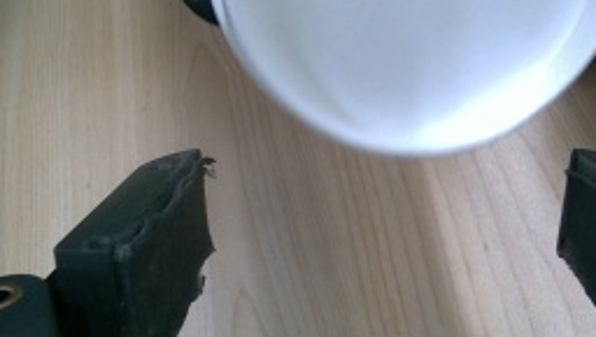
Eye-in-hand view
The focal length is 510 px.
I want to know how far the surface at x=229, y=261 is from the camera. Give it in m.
0.206 metres
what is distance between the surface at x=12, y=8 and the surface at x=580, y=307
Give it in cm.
32.8 centimetres
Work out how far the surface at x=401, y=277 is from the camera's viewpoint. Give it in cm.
18.5 centimetres
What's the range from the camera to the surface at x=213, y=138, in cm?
23.2 centimetres
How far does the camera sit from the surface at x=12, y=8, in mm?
305 millimetres
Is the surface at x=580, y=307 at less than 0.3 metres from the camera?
yes
